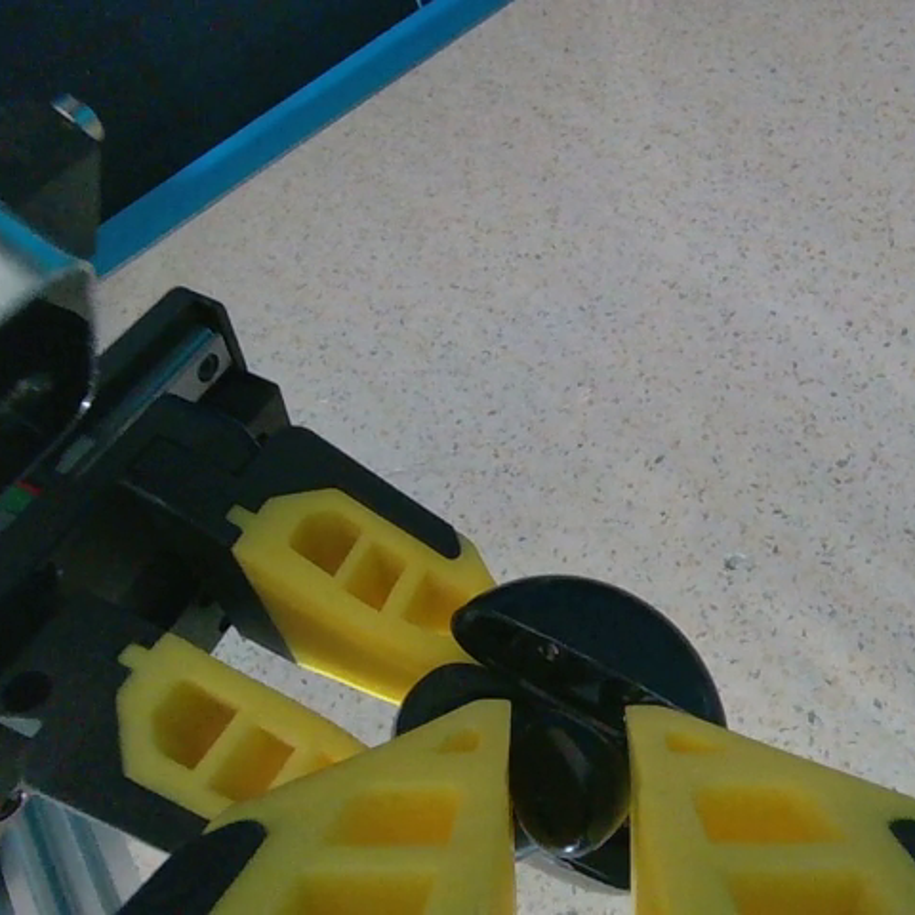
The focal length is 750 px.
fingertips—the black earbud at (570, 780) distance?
6 mm.
